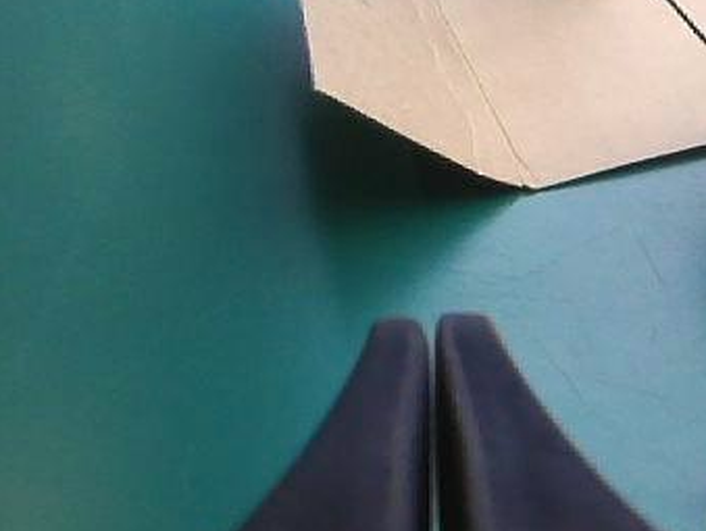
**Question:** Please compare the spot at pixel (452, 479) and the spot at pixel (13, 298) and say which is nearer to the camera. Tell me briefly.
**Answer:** The spot at pixel (452, 479) is closest.

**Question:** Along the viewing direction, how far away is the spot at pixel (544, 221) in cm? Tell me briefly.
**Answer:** Looks like 37.8 cm.

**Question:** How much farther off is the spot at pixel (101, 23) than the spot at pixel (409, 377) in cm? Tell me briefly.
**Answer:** Roughly 41.2 cm.

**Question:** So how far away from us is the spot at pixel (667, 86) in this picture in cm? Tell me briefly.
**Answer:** The camera is 42.1 cm from the spot at pixel (667, 86).

